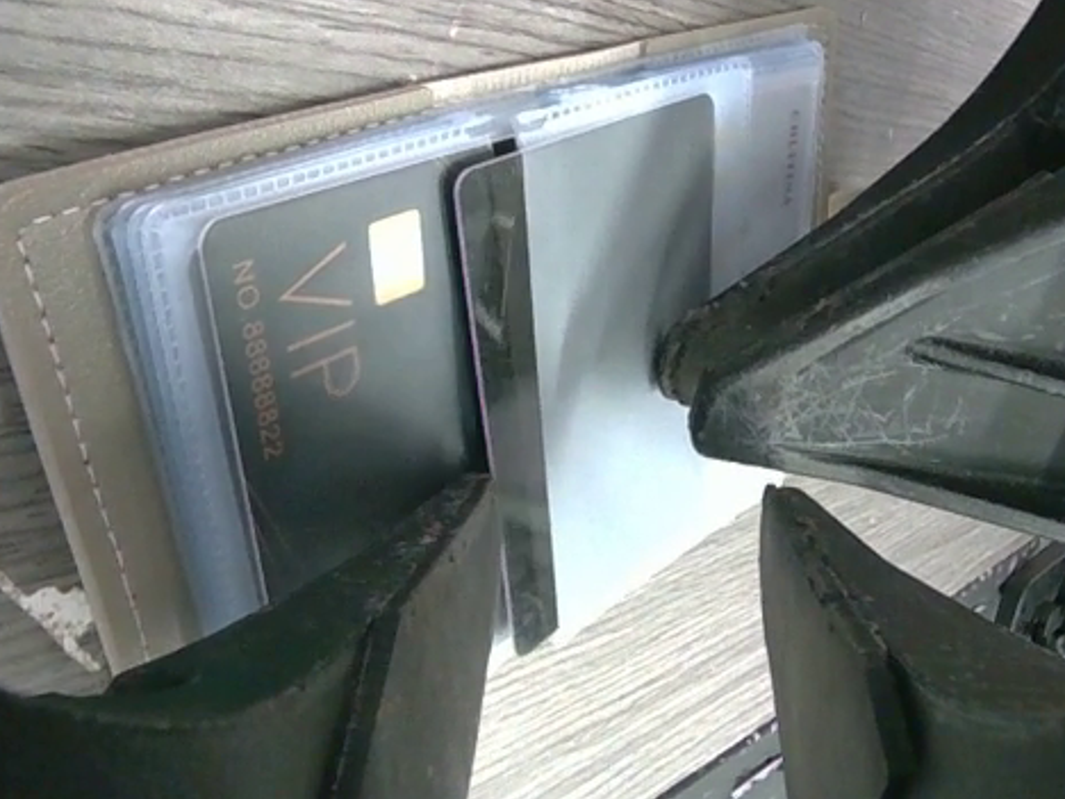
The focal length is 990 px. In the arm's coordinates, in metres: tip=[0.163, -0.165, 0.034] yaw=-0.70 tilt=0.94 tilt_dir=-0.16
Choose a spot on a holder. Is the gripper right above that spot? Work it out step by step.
Holder: pixel (51, 349)
Where the gripper would land: (540, 457)
Gap right in the picture ≈ -0.064 m
Gap up in the picture ≈ 0.039 m
Picture right, in the arm's axes = (cos(yaw), sin(yaw)) = (cos(-0.70), sin(-0.70)) = (0.765, -0.644)
Picture up, in the arm's axes = (-sin(yaw), cos(yaw)) = (0.644, 0.765)
Move = gap right × picture right + gap up × picture up = -0.064 × (0.765, -0.644) + 0.039 × (0.644, 0.765) = (-0.024, 0.071) m
Target = tip + move = (0.163, -0.165) + (-0.024, 0.071) = (0.139, -0.094) m
Length of the move = √((-0.024)² + 0.071²) = 0.075 m
Lined up (within 0.02 m)? 0.075 ≥ 0.02, so no
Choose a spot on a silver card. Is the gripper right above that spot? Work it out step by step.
Silver card: pixel (608, 281)
Where the gripper would land: (540, 457)
Gap right in the picture ≈ 0.016 m
Gap up in the picture ≈ 0.026 m
Picture right, in the arm's axes = (cos(yaw), sin(yaw)) = (cos(-0.70), sin(-0.70)) = (0.765, -0.644)
Picture up, in the arm's axes = (-sin(yaw), cos(yaw)) = (0.644, 0.765)
Move = gap right × picture right + gap up × picture up = 0.016 × (0.765, -0.644) + 0.026 × (0.644, 0.765) = (0.029, 0.010) m
Target = tip + move = (0.163, -0.165) + (0.029, 0.010) = (0.192, -0.155) m
Length of the move = √(0.029² + 0.010²) = 0.031 m
Lined up (within 0.02 m)? 0.031 ≥ 0.02, so no
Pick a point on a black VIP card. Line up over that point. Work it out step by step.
Black VIP card: pixel (324, 372)
Where the gripper would land: (540, 457)
Gap right in the picture ≈ -0.035 m
Gap up in the picture ≈ 0.028 m
Picture right, in the arm's axes = (cos(yaw), sin(yaw)) = (cos(-0.70), sin(-0.70)) = (0.765, -0.644)
Picture up, in the arm's axes = (-sin(yaw), cos(yaw)) = (0.644, 0.765)
Move = gap right × picture right + gap up × picture up = -0.035 × (0.765, -0.644) + 0.028 × (0.644, 0.765) = (-0.009, 0.044) m
Target = tip + move = (0.163, -0.165) + (-0.009, 0.044) = (0.154, -0.121) m
Length of the move = √((-0.009)² + 0.044²) = 0.045 m
Lined up before moving (within 0.02 m)? 0.045 ≥ 0.02, so no
